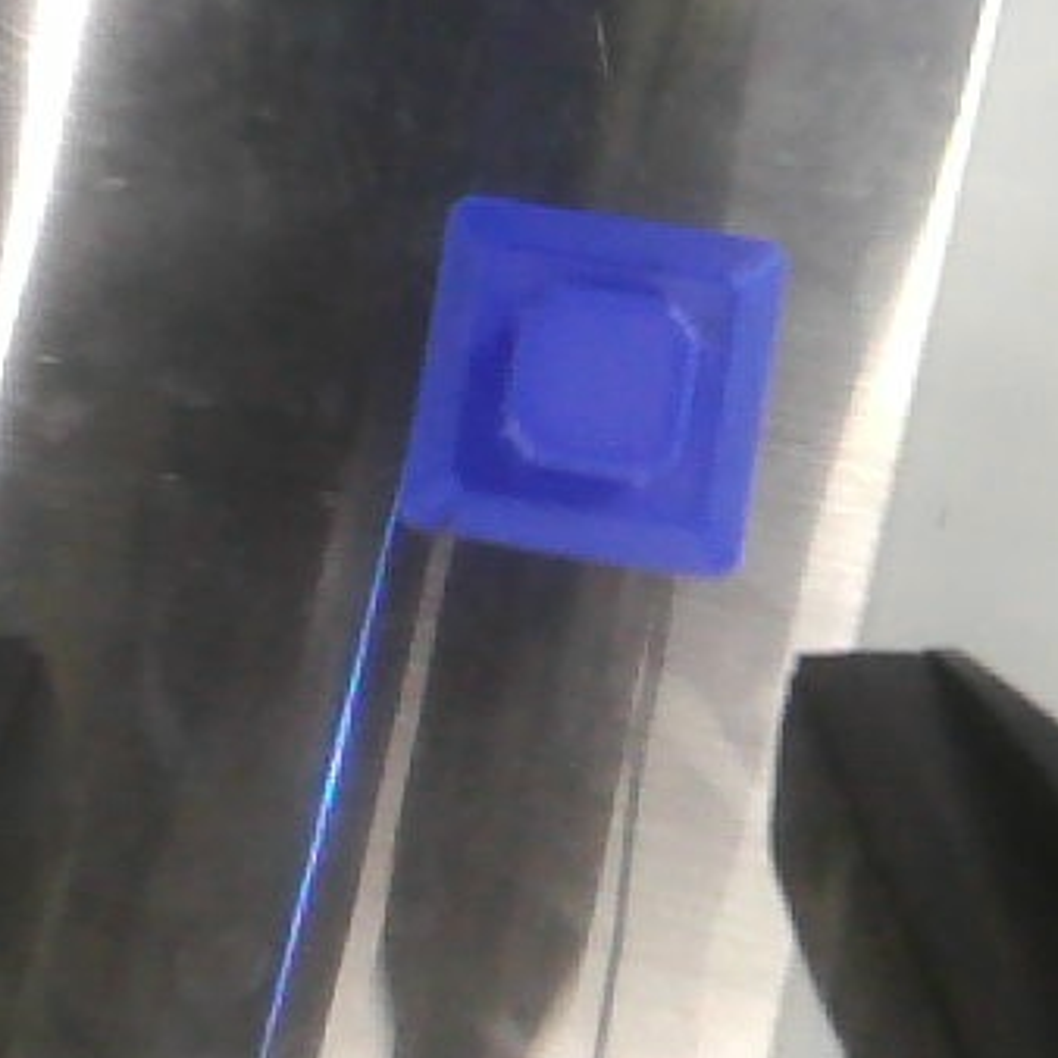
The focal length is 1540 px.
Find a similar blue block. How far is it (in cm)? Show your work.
Position in the image: (599, 342)
Endpoints: (427, 359), (763, 415)
Apparent size = sqrt((763 - 427)**2 + (415 - 359)**2) = 341 px
Real size ~ 4.4 cm
Depth = focal length * real size / apparent size = 1540 * 4.4 / 341 = 19.9 cm
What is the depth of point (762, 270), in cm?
20.5
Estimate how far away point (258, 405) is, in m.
0.271
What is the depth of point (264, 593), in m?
0.269
